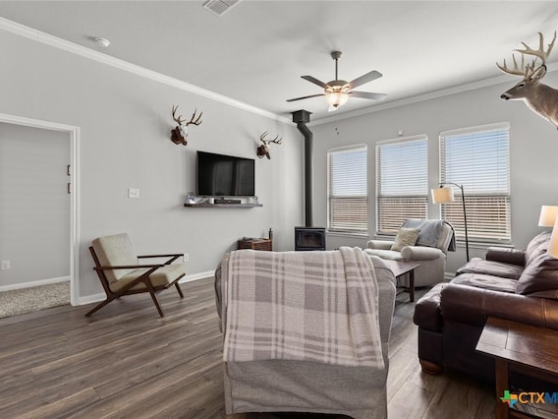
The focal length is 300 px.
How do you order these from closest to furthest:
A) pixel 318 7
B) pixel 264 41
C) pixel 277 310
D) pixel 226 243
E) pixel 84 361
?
1. pixel 277 310
2. pixel 84 361
3. pixel 318 7
4. pixel 264 41
5. pixel 226 243

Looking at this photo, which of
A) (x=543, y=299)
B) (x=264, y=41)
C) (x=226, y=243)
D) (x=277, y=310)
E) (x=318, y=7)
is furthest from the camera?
(x=226, y=243)

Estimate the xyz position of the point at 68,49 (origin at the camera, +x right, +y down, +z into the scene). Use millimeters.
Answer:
(-2454, -1857, 3373)

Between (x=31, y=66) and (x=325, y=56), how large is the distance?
3.36 m

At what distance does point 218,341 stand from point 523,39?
15.1ft

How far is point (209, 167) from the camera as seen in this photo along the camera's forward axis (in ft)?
15.8

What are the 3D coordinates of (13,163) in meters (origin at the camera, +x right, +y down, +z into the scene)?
(-3.88, -0.67, 4.21)

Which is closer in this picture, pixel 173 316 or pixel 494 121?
pixel 173 316

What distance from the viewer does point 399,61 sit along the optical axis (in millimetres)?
3937

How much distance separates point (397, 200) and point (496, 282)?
2.89m

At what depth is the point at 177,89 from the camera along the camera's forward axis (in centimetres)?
447

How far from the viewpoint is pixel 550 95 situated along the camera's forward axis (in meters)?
2.96

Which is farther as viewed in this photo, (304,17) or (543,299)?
(304,17)

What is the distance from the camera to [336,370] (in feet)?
4.78

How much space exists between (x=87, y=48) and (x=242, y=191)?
295cm

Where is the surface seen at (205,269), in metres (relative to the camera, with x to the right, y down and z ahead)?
(-1.22, 0.99, 4.89)

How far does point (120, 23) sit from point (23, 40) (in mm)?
1112

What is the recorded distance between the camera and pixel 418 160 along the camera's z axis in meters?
5.29

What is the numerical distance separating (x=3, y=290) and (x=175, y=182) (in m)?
2.87

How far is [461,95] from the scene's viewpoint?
4799mm

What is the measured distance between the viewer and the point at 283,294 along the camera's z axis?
57.1 inches

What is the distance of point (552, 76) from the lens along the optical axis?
4.11 metres

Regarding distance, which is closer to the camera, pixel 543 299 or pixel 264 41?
pixel 543 299
